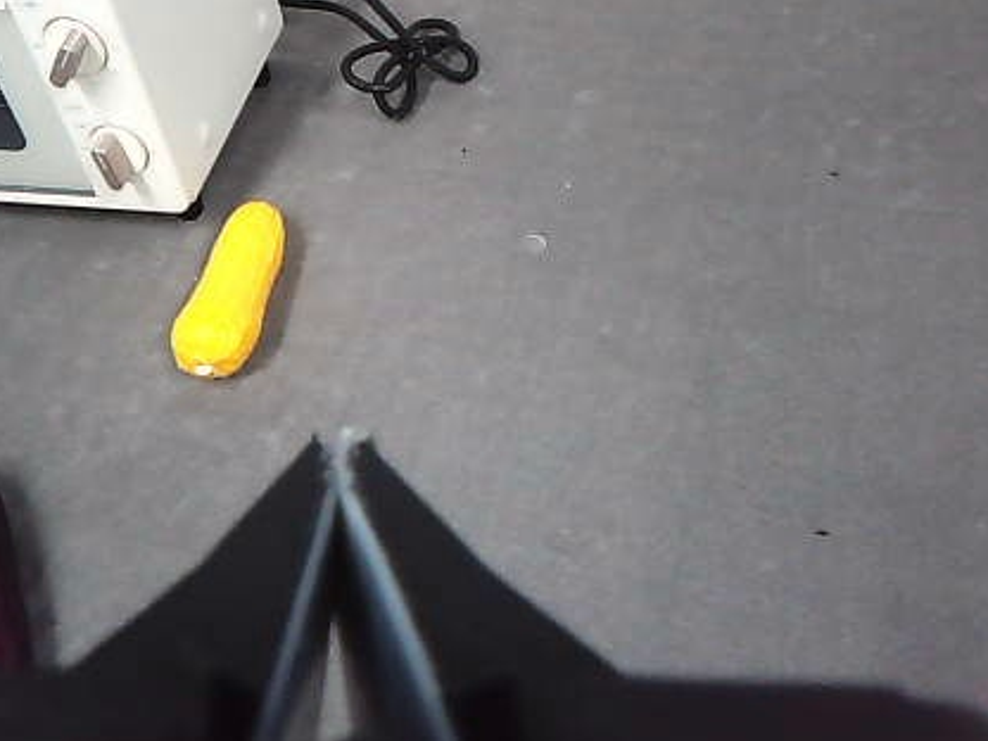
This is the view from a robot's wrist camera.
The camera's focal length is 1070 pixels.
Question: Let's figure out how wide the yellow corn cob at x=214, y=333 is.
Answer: Approximately 0.040 m.

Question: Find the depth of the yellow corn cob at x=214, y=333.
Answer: The depth is 0.586 m.

